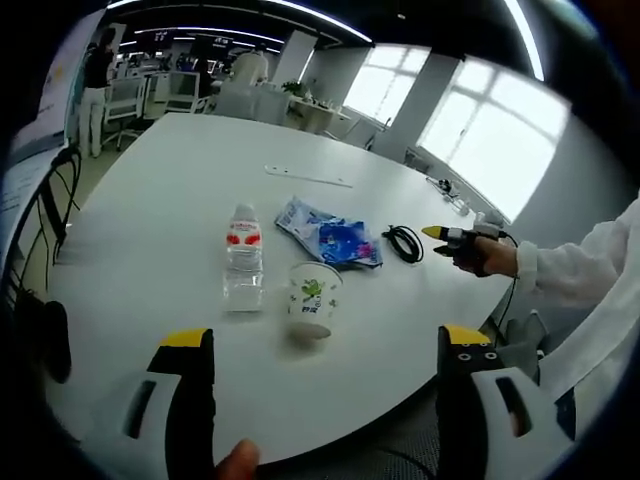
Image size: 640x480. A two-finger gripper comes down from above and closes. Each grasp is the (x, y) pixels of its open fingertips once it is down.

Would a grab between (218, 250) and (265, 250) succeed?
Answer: Yes

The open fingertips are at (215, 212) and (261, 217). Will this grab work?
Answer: No

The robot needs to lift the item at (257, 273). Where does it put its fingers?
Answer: [[218, 245], [265, 249]]

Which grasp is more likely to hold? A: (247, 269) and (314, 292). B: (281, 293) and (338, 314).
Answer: B

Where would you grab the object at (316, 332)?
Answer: [[278, 294], [342, 310]]

